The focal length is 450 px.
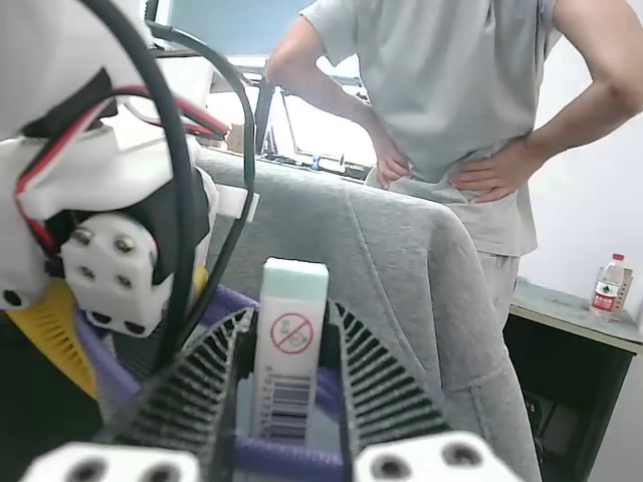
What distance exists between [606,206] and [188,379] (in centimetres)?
188.0

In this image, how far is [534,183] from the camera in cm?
178.5

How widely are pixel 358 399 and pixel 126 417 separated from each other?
0.149 feet

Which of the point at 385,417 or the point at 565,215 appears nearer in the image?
the point at 385,417

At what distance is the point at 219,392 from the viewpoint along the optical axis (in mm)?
97

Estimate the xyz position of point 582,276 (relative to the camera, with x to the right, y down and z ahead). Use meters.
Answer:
(0.931, 0.130, 1.681)

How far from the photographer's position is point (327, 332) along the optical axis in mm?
128

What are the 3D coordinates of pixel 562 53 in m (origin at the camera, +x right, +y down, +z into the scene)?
(0.896, -0.726, 1.757)

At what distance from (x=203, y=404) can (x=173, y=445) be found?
0.039ft

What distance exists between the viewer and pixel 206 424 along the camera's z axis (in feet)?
0.290

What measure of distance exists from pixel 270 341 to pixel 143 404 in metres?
0.041

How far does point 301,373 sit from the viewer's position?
0.128 metres

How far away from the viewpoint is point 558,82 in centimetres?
176.7

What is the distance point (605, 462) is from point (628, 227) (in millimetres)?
796

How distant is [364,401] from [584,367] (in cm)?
164.3

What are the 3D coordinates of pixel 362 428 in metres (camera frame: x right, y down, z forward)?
(0.006, 0.035, 0.086)

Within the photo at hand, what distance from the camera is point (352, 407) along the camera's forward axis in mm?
92

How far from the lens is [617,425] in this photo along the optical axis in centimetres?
140.9

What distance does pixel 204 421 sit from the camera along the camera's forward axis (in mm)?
89
